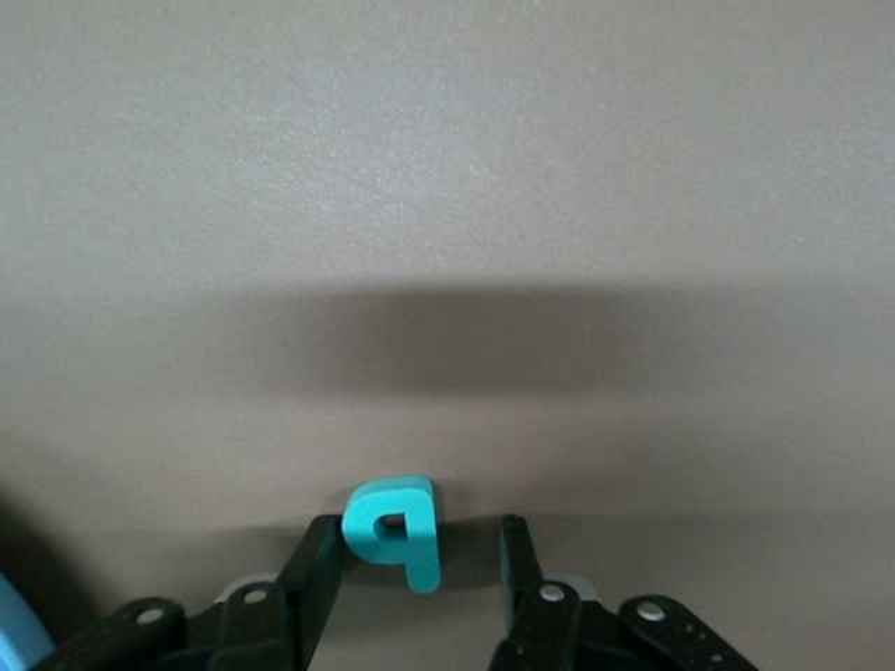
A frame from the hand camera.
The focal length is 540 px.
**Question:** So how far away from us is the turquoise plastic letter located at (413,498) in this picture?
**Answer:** Roughly 14.5cm.

